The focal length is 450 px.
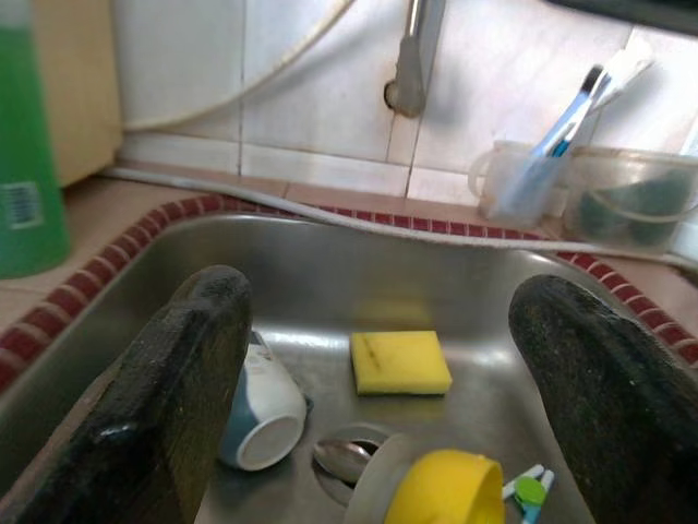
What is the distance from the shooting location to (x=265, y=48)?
1.411ft

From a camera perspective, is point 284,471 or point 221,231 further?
point 221,231

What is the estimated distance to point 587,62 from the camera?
1.466 ft

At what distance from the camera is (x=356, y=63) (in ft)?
1.44

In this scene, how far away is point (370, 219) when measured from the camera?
430mm

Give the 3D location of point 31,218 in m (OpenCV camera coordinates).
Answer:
(-0.182, -0.023, 0.245)

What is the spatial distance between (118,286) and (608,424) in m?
0.29

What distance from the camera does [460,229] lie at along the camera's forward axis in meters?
0.44

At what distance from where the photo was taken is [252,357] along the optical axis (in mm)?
345

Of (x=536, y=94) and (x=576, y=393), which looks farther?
(x=536, y=94)

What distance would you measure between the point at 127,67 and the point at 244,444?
1.225ft

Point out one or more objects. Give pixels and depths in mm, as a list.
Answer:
- yellow cup (441,496): 238 mm
- spoon (346,459): 364 mm
- tipped mug (263,411): 317 mm

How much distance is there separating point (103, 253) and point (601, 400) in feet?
1.01

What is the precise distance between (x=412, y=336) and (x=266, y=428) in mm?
200

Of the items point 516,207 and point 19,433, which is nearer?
point 19,433

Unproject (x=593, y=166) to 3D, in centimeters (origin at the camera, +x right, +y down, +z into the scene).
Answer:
(22.1, -8.6, 40.3)

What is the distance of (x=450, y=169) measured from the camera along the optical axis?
0.49m

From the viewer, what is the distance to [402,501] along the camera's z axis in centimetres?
24.4
